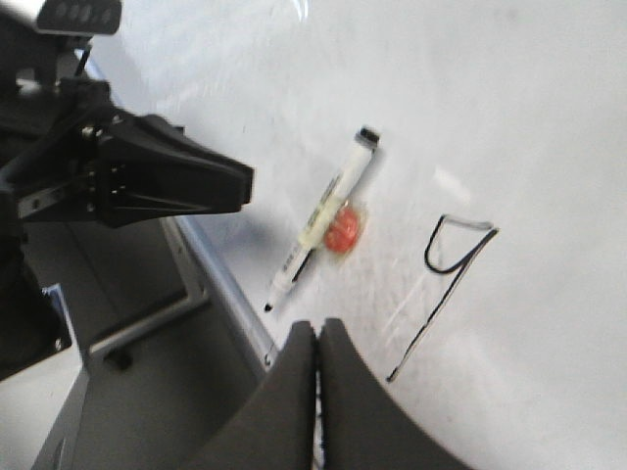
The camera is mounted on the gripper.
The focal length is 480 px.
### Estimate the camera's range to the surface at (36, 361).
Close to 463 millimeters.

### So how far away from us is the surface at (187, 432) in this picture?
Estimated at 1256 millimeters.

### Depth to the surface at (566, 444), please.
I'd say 213 millimeters.

